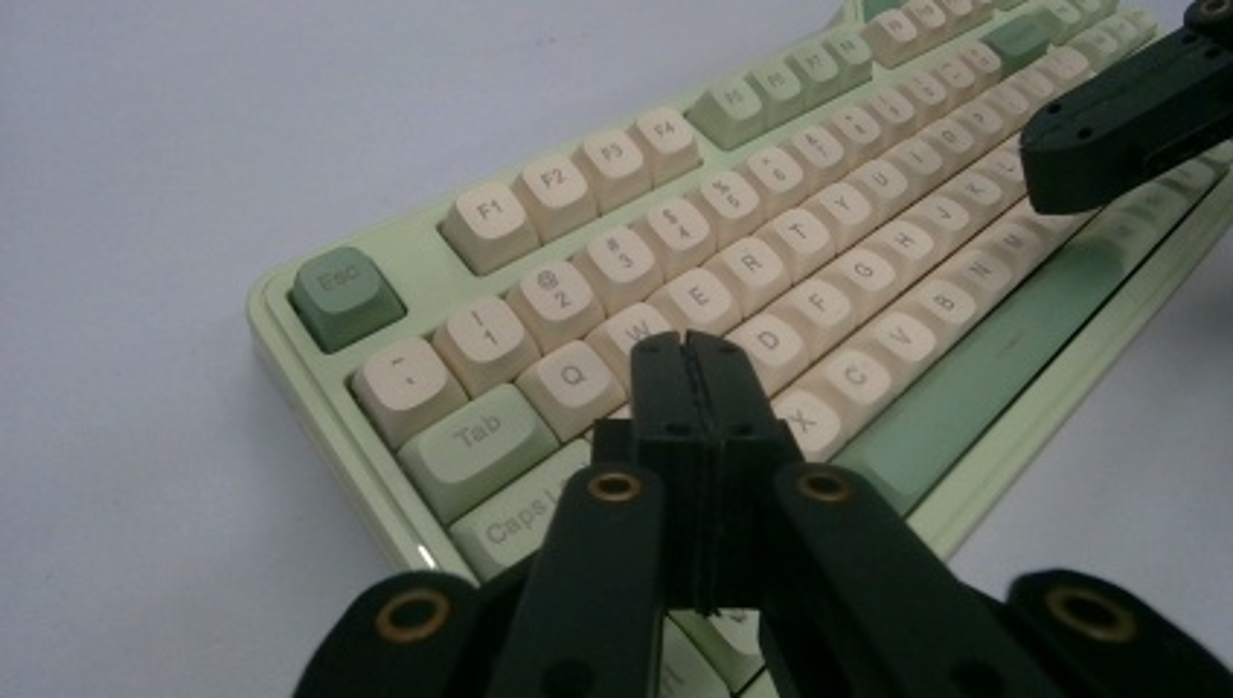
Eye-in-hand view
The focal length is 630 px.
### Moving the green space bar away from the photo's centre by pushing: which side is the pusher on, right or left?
left

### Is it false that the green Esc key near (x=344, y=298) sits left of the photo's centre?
no

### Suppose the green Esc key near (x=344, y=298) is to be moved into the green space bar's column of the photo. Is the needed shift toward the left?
no

